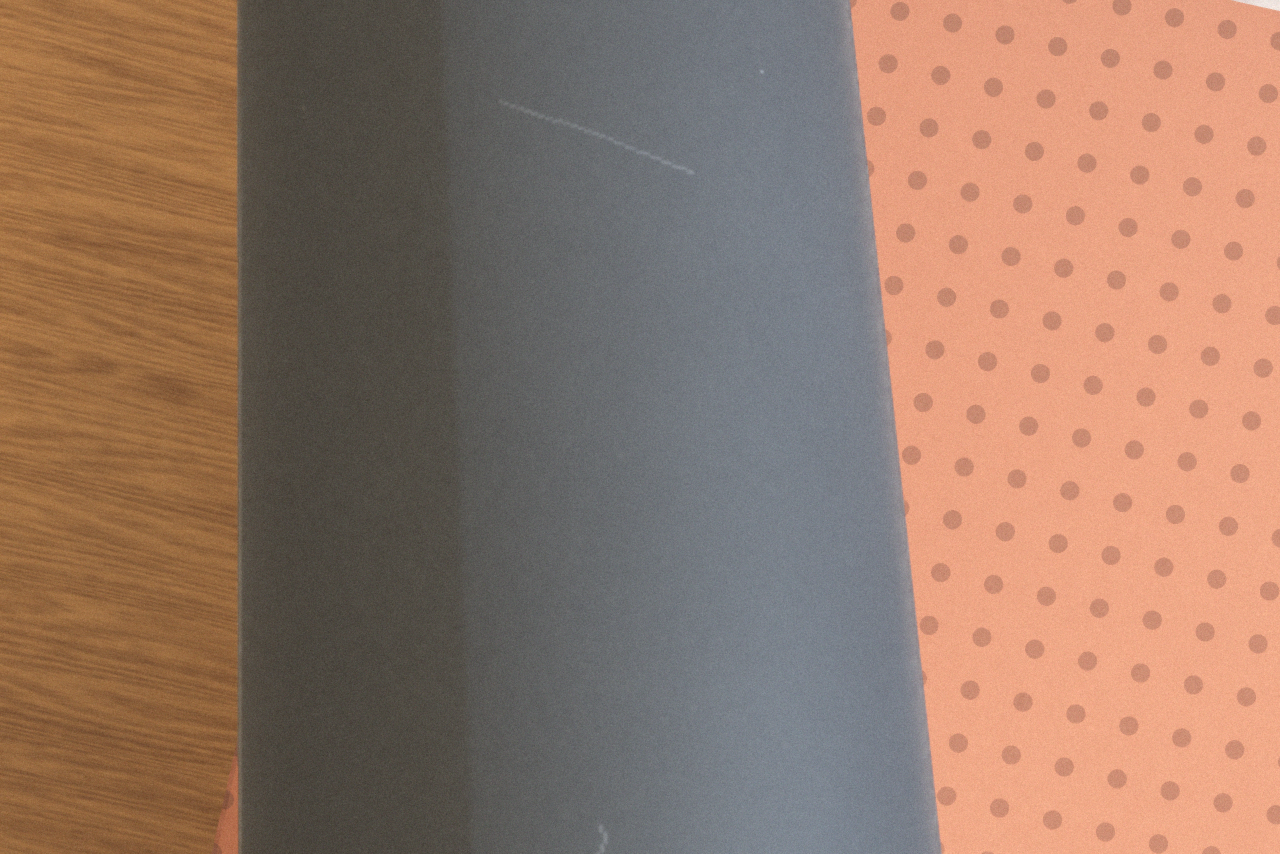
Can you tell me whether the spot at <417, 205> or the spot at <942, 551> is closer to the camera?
the spot at <417, 205>
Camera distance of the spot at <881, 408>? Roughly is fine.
30 centimeters
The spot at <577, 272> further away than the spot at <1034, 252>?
no
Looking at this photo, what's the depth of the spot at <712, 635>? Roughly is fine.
27 centimeters
